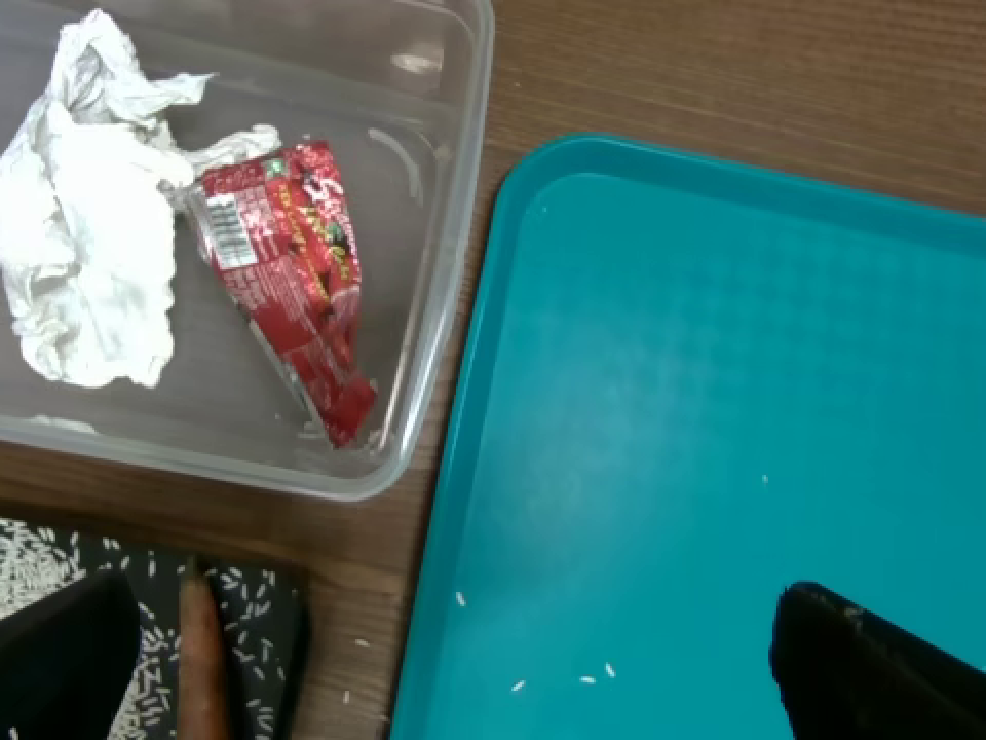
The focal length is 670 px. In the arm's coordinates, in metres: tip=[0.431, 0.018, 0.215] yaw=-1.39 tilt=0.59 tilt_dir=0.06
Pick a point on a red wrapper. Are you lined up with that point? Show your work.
Red wrapper: pixel (272, 216)
Spot straight below the gripper: (415, 502)
Error right in the image ~ -0.067 m
Error up in the image ~ 0.125 m
Image right, in the arm's axes = (cos(yaw), sin(yaw)) = (cos(-1.39), sin(-1.39)) = (0.180, -0.984)
Image up, in the arm's axes = (-sin(yaw), cos(yaw)) = (0.984, 0.180)
Move = error right * image right + error up * image up = -0.067 * (0.180, -0.984) + 0.125 * (0.984, 0.180) = (0.111, 0.088) m
Target = tip + move = (0.431, 0.018) + (0.111, 0.088) = (0.542, 0.106) m
Distance to move = sqrt(0.111**2 + 0.088**2) = 0.142 m
Lined up (within 0.02 m)? 0.142 >= 0.02, so no
